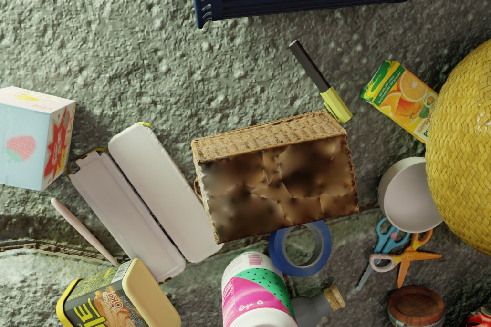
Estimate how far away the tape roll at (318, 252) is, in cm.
60.9
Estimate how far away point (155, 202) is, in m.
0.576
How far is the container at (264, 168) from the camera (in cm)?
54.8
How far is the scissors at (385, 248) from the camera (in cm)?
66.0
